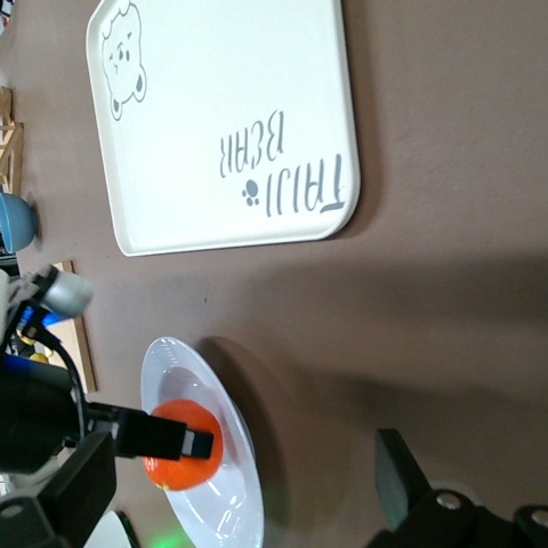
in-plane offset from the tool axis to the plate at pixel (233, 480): 0.025 m left and 0.152 m down
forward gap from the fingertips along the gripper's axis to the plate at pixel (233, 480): 0.220 m
